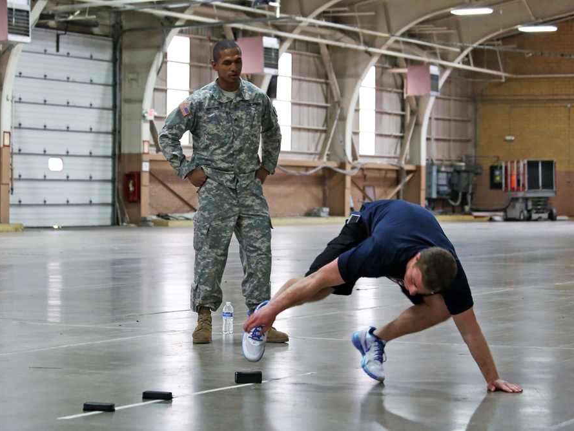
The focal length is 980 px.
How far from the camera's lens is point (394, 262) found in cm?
466

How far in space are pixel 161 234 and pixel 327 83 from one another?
50.2ft

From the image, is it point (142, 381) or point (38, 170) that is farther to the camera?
point (38, 170)

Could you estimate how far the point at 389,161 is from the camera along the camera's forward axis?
4101 cm

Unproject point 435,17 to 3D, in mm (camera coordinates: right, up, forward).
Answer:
(5790, 7704, 38428)

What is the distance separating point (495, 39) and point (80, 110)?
20947 mm

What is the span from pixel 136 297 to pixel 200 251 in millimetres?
2875

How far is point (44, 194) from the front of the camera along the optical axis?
94.4ft

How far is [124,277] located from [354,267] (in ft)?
23.5

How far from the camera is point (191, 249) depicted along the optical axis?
17.5m

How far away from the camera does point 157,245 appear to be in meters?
18.8

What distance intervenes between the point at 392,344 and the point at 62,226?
24.1 metres

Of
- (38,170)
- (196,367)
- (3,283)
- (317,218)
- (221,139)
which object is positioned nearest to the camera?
(196,367)

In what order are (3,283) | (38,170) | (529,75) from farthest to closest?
(529,75) → (38,170) → (3,283)

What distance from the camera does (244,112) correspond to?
654 centimetres

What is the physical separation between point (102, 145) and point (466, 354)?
1016 inches

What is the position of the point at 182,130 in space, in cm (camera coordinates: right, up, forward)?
(-69, 56, 647)

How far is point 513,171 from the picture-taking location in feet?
136

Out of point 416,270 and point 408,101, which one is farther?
point 408,101

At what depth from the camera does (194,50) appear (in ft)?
106

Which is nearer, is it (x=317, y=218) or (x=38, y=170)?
(x=38, y=170)

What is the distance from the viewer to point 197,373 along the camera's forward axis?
17.0 ft

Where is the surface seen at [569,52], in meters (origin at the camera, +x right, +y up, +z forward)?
(12.14, 6.99, 42.36)
